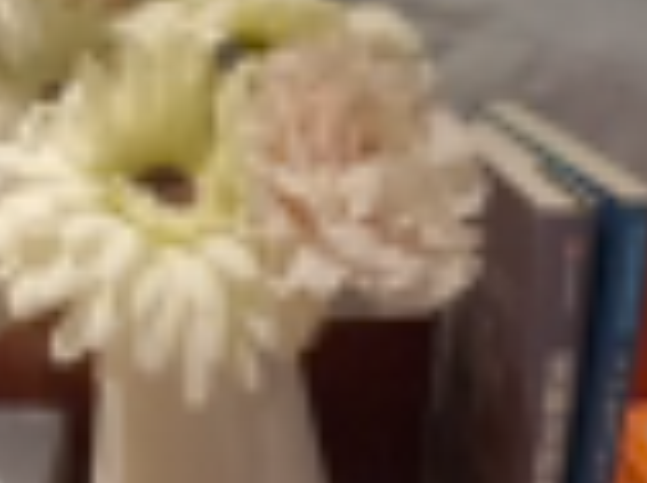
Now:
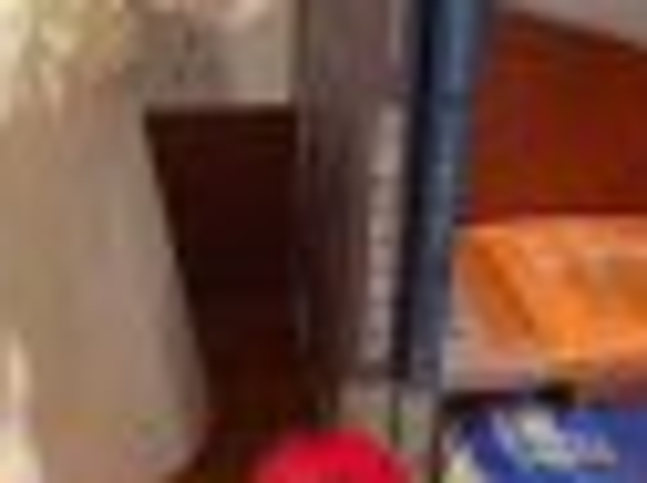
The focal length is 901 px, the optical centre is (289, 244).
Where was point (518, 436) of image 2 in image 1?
out of view
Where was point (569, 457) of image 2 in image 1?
out of view
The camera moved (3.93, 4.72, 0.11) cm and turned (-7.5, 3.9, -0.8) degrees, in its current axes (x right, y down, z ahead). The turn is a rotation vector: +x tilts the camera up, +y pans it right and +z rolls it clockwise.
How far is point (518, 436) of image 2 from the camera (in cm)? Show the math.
Same point in image 1: out of view, so can't triangulate
Estimated depth ≈ 39.8 cm
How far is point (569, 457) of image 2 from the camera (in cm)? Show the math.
Same point in image 1: out of view, so can't triangulate
Estimated depth ≈ 38.5 cm
